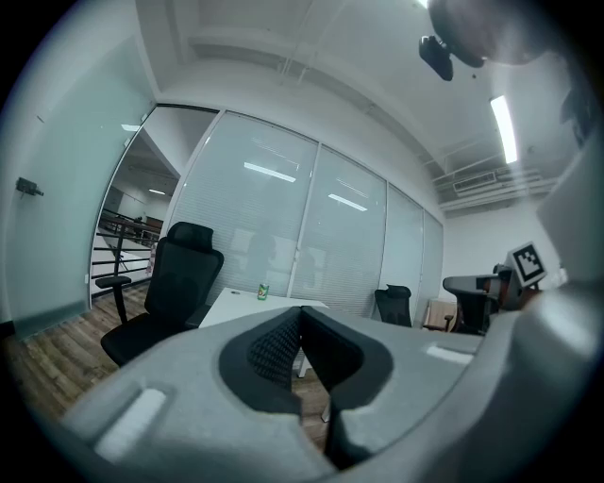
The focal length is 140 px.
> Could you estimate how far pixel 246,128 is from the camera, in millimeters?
1148 mm
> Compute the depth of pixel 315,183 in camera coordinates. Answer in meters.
1.358 m
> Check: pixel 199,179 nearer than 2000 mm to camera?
yep
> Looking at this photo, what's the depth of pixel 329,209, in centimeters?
139.0 cm
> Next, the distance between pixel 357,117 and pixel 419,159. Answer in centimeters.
183.3 cm
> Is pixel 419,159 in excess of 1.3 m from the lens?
yep
